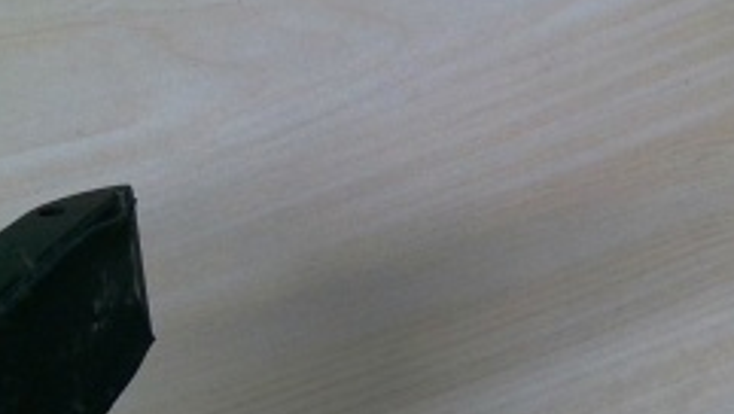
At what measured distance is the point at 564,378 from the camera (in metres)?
0.159

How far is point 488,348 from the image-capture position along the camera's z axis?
0.160 meters

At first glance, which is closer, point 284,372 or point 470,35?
point 284,372

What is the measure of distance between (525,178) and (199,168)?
8.2cm

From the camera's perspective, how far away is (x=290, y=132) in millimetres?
169

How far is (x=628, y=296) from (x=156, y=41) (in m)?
0.137

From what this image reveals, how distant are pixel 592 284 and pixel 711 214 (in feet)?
0.130

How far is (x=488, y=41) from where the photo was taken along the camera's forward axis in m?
0.178

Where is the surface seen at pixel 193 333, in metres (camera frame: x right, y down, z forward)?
(-0.040, 0.029, 0.158)

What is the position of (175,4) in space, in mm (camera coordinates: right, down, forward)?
(-49, -52, 176)

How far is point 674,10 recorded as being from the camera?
0.183 meters

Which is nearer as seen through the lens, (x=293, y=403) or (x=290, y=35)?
(x=293, y=403)

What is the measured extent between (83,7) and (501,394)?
0.468 ft

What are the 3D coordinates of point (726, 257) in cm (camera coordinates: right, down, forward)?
(9.5, 1.3, 16.7)

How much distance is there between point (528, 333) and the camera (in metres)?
0.161

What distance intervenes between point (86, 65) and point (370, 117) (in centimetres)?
7.2

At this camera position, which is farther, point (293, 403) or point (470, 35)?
point (470, 35)

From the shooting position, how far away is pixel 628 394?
158 millimetres

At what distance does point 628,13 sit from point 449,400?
4.64 inches

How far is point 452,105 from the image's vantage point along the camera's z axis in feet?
0.568

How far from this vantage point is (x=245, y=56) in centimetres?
17.3
